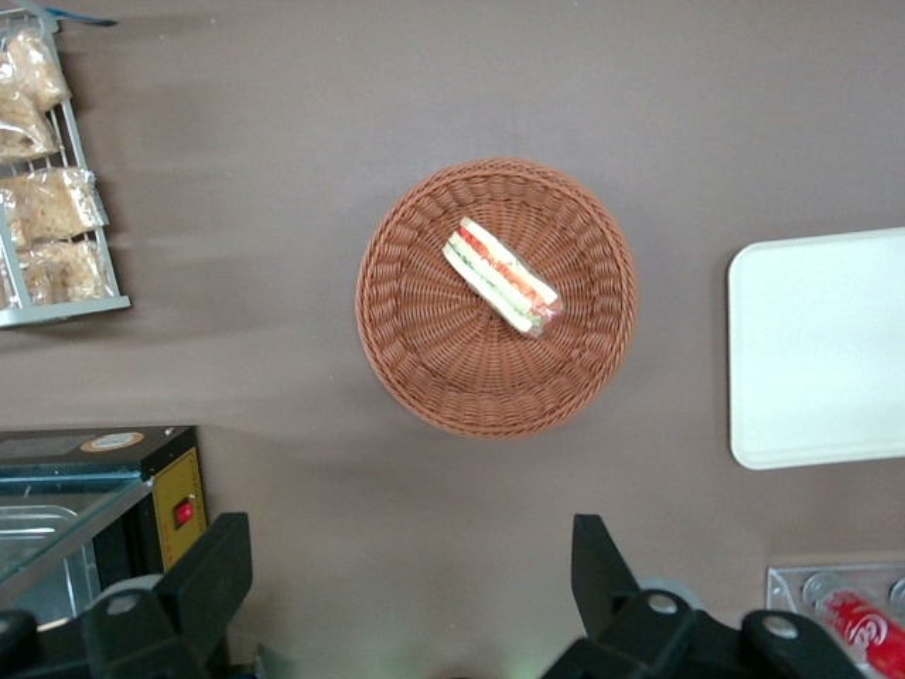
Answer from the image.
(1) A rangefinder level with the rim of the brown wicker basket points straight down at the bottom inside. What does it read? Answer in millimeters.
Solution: 48
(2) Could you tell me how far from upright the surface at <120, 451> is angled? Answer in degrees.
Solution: 0
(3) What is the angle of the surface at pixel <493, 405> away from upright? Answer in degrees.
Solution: 41
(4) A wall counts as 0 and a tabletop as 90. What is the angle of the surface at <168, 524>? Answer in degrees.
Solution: 2
